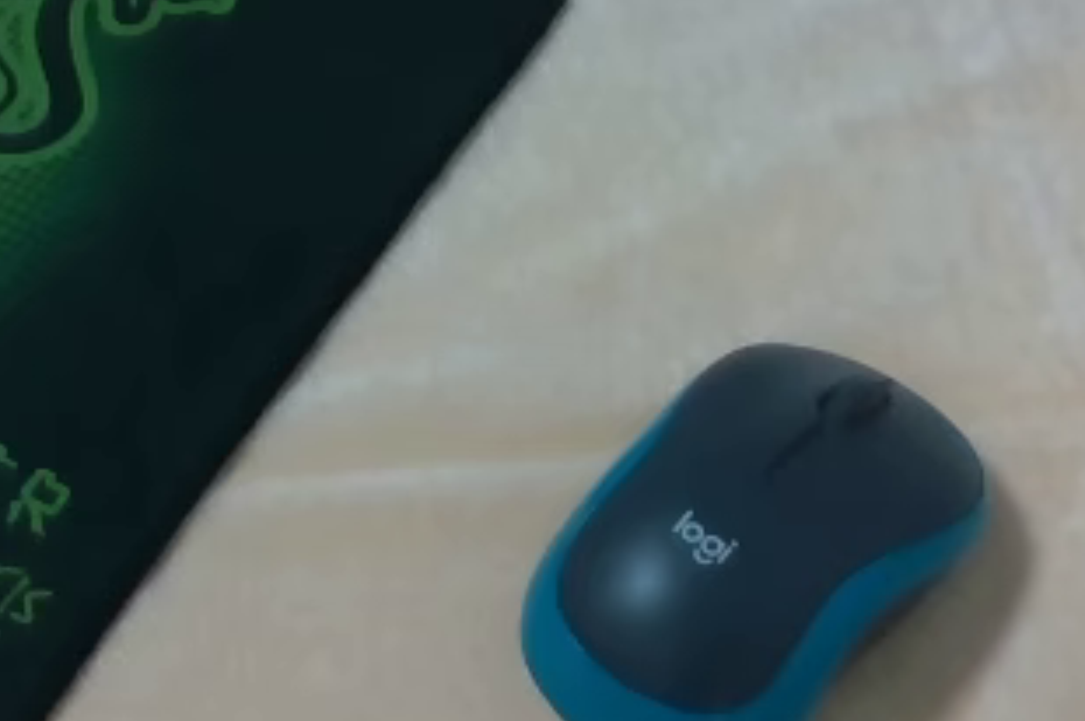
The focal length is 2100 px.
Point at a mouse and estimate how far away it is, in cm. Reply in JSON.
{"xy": [796, 502], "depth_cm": 37.4}
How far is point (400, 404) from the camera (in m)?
0.443
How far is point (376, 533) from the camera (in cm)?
42.3
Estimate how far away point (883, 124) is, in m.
0.480
